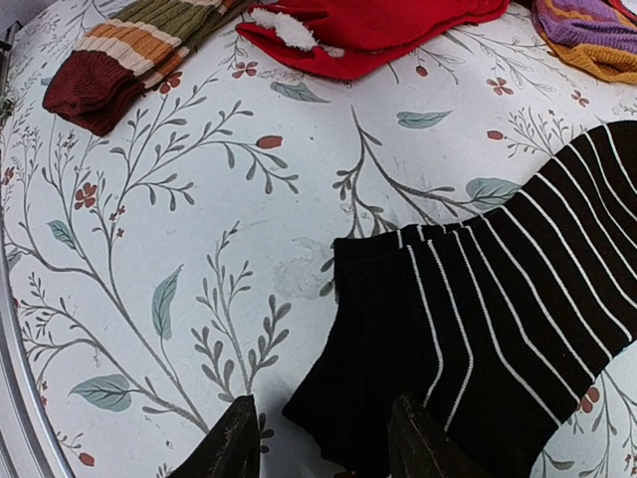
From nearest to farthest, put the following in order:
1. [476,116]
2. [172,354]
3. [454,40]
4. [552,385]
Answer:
1. [552,385]
2. [172,354]
3. [476,116]
4. [454,40]

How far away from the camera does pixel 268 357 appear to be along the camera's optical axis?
107 mm

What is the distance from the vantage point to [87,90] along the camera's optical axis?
141mm

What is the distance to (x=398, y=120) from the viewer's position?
0.139 meters

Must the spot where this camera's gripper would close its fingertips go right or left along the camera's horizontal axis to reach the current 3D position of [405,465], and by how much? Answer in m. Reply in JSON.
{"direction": "right", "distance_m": 0.019}

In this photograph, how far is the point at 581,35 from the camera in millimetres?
135

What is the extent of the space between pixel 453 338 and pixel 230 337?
0.073 metres

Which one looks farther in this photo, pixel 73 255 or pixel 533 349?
pixel 73 255

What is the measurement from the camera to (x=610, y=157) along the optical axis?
0.359ft

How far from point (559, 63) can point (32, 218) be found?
0.318 meters

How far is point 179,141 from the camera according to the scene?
0.145 metres

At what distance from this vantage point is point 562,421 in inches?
3.32

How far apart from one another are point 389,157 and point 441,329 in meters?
0.070

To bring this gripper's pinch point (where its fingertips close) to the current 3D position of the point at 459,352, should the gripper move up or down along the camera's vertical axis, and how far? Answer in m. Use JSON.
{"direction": "up", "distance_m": 0.017}

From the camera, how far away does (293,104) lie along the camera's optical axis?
14.7 cm

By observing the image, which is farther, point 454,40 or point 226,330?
point 454,40

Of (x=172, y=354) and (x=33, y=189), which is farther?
(x=33, y=189)

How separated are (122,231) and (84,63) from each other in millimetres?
117

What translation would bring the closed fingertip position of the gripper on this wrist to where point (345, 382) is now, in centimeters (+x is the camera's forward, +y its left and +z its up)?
(0.4, -0.7, 0.8)

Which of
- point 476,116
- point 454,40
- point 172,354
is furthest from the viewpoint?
point 454,40

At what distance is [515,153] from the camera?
5.09 inches

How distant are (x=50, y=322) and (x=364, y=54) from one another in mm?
192

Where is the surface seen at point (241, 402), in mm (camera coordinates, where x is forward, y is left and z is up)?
(85, 22, -46)

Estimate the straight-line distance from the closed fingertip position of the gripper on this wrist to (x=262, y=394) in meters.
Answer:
0.022

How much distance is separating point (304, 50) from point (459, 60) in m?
0.084

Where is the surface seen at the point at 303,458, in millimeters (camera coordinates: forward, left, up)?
(94, 6, -72)

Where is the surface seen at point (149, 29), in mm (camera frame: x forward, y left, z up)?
(157, 101, 122)
